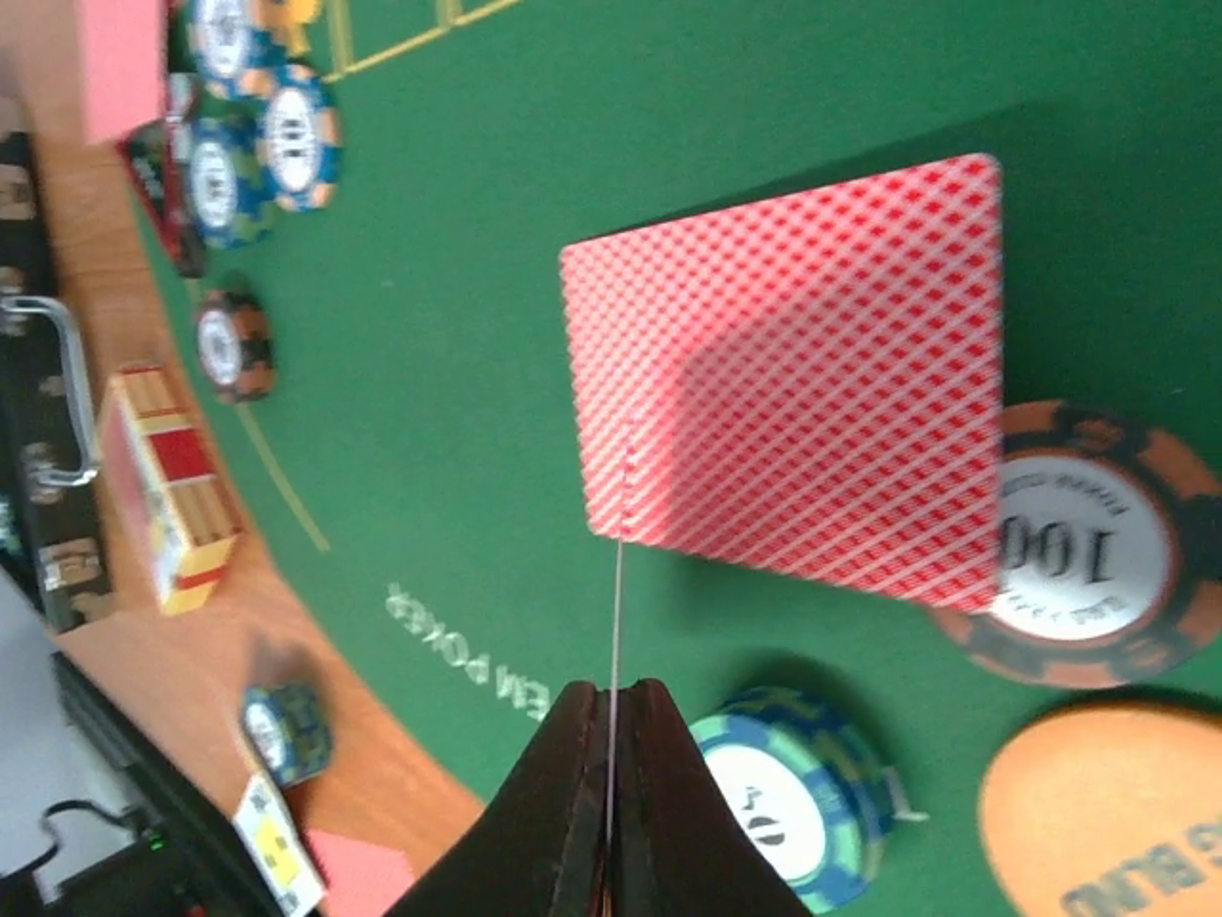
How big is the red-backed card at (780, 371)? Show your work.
Actual span ≈ 6.5 cm
Endpoints: (780, 199), (780, 572)
Apparent span = 572 − 199 = 373 px
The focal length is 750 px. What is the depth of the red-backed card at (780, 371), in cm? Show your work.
Depth = focal length × actual span ÷ apparent span = 750 × 6.5 ÷ 373 = 13.1 cm
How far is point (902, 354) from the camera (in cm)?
11.3
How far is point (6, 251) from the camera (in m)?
0.39
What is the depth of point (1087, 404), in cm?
10.2
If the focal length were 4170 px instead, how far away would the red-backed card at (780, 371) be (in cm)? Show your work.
Depth = focal length × actual span ÷ apparent span = 4170 × 6.5 ÷ 373 = 72.7 cm
